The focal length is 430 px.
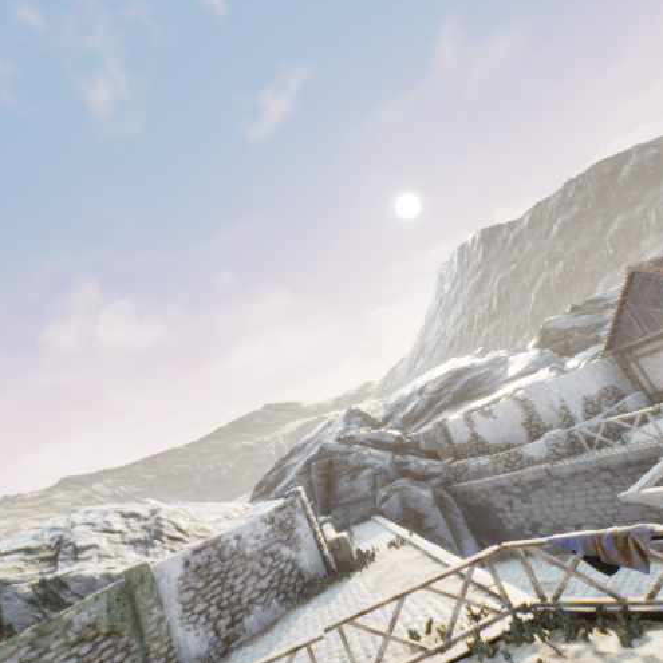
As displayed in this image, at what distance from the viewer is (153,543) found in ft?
59.4

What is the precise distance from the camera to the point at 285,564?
1412cm

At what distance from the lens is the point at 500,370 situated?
3485 cm

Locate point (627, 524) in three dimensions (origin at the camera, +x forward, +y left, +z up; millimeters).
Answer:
(16086, -10404, -6914)

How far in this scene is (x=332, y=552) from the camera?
49.2 ft

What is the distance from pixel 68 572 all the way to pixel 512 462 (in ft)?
58.9

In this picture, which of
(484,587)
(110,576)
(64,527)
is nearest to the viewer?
(484,587)

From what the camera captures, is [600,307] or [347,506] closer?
[347,506]

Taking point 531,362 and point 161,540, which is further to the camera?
point 531,362

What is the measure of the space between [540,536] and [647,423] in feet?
20.8

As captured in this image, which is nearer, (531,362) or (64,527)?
(64,527)

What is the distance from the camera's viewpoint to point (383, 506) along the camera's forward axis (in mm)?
21877

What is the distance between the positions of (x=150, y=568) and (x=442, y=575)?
832cm

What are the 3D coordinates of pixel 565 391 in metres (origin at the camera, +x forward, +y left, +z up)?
(19.85, -10.22, -2.74)

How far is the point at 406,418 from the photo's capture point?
112ft

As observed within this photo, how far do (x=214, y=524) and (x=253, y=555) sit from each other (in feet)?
34.8

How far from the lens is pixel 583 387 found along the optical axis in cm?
2028

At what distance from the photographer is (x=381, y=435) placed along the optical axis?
1056 inches

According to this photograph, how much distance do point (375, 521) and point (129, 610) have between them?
516 inches

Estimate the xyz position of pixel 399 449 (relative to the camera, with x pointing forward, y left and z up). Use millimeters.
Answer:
(25855, -3937, -7118)

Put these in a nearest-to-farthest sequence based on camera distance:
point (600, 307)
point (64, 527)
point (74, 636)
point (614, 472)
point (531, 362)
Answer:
1. point (74, 636)
2. point (614, 472)
3. point (64, 527)
4. point (531, 362)
5. point (600, 307)

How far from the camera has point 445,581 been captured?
10.7 m

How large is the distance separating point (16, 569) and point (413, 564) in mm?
15534
